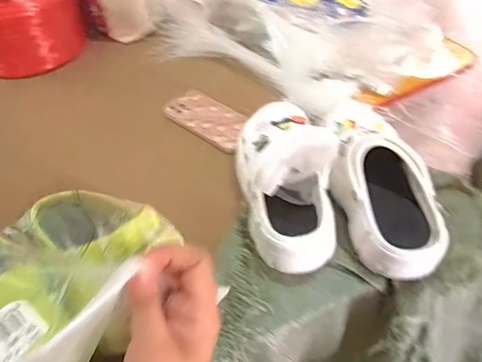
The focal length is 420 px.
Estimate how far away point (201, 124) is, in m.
0.700
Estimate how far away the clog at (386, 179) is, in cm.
52.0
